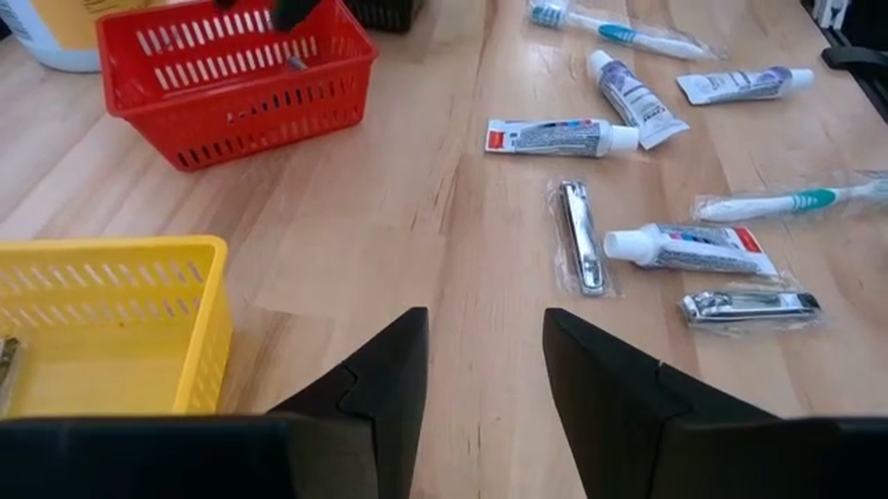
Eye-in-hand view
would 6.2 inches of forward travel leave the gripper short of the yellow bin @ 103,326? no
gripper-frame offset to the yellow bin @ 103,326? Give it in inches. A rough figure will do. left: 7 inches, down: 2 inches, forward: 4 inches
